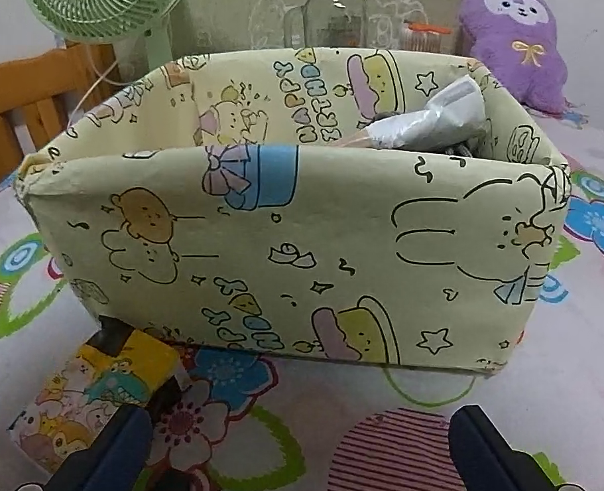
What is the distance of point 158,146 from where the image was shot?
0.221 m

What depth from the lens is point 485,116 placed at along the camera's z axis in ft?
0.524

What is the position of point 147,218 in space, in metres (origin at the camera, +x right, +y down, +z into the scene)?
(-0.051, -0.010, 0.129)

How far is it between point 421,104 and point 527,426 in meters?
0.182

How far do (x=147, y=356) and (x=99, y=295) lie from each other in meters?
0.036

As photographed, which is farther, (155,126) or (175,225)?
(155,126)

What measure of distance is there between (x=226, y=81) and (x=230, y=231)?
0.498 ft

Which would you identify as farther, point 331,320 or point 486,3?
point 486,3

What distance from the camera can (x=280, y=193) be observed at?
4.53 inches

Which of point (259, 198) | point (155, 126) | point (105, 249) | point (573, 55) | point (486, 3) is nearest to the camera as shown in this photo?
point (259, 198)

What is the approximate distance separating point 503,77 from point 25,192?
48.1 centimetres

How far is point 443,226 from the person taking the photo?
0.112 m

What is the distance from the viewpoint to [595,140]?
36.5 centimetres

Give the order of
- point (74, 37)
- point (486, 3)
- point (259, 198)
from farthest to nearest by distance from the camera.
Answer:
point (486, 3)
point (74, 37)
point (259, 198)

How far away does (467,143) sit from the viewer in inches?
6.60

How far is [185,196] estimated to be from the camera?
4.70 inches

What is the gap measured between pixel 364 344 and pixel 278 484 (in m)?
0.062

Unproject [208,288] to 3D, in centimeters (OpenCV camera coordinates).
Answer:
(-3.4, 1.6, 14.7)

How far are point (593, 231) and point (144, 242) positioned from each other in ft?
0.906

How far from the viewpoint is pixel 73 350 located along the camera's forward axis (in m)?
0.183

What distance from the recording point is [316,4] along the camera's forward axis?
0.408 m

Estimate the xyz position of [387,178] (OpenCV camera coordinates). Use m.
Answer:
(0.022, -0.018, 0.106)
